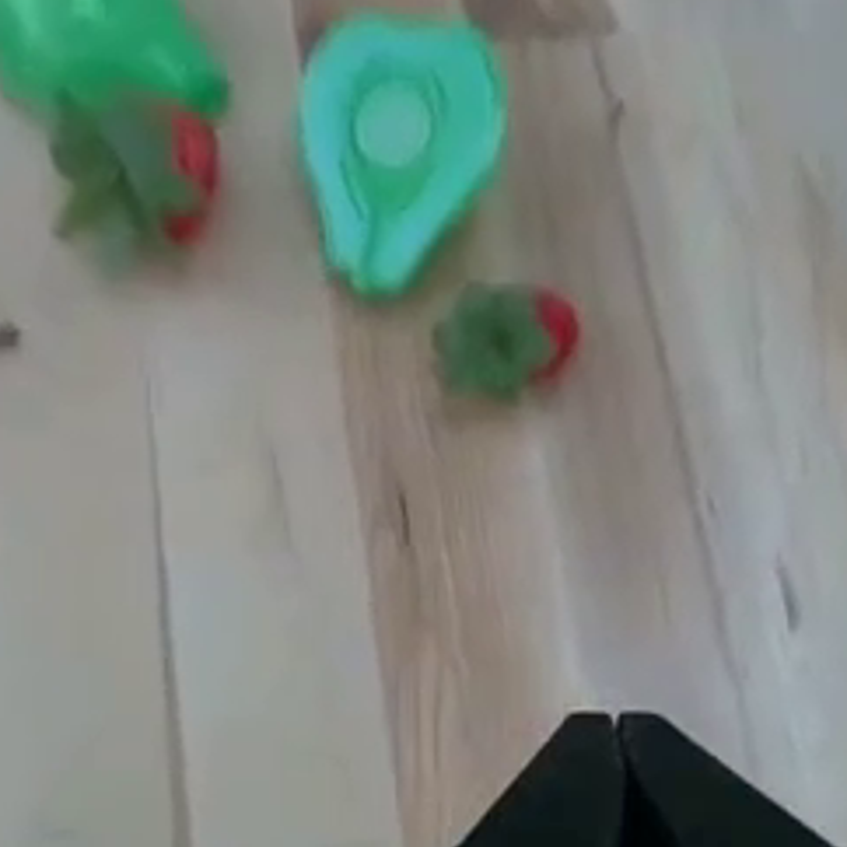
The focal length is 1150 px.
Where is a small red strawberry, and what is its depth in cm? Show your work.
Position in the image: (502, 337)
Edges: (435, 339), (574, 347)
Size in pixels = sqrt((574 - 435)^2 + (347 - 339)^2) = 139 px
Actual size ≈ 3.2 cm
Depth = focal length * actual size / size in pixels = 1150 * 3.2 / 139 = 26.5 cm
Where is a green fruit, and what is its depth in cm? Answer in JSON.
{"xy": [92, 40], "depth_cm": 25.9}
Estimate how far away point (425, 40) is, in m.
0.26
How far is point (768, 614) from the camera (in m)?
0.26
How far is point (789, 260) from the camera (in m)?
0.28
